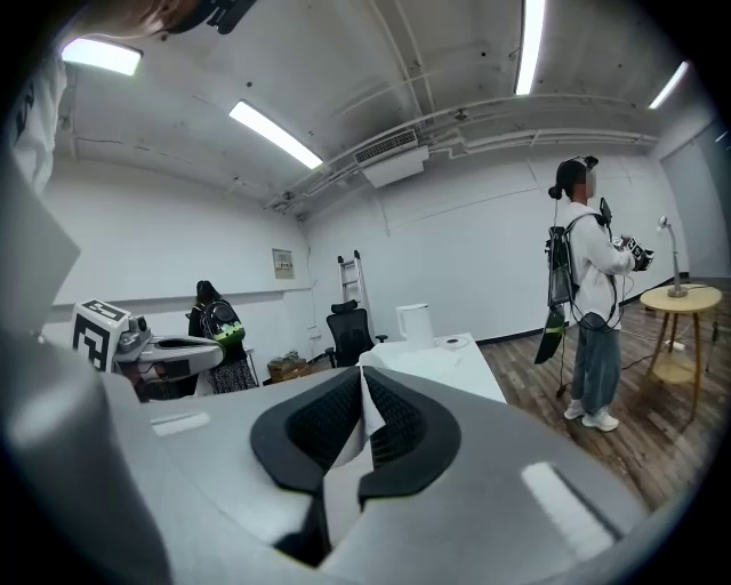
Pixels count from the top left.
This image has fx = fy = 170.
Tell me: the surface at (369, 261) or the surface at (208, 277), which is nearer the camera? Reply in plain English.

The surface at (208, 277) is closest.

depth from camera for the surface at (442, 269)
Reply in plain English.

Somewhere near 230 centimetres.

how much behind the surface at (390, 184) is the surface at (322, 338)
Reply in plain English.

79 centimetres.

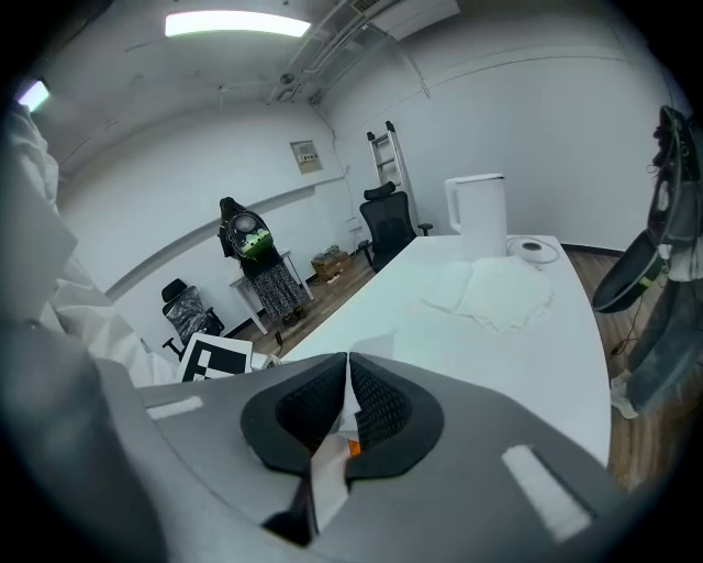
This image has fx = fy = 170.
Tell me: the surface at (372, 267) or the surface at (400, 183), which is nearer the camera? Reply in plain English.

The surface at (372, 267) is closest.

depth from camera for the surface at (356, 174)
Reply in plain English.

Somewhere near 246 centimetres.

